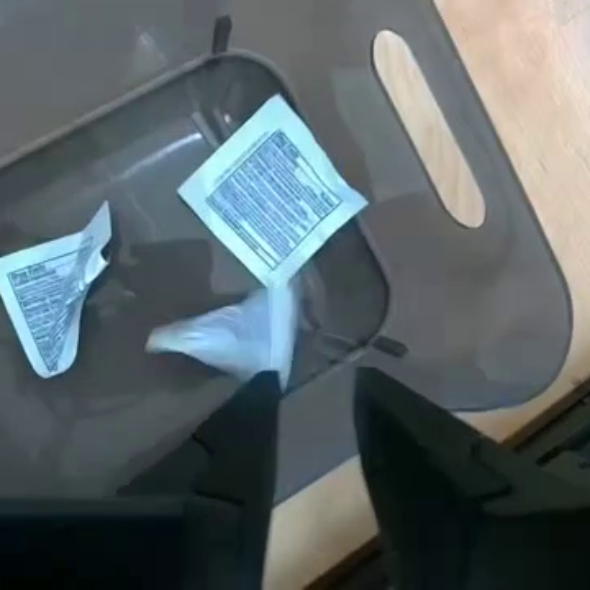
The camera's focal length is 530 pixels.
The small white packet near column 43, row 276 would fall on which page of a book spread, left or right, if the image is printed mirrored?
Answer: right
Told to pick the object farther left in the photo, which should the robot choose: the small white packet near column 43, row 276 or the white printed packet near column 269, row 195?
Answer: the small white packet
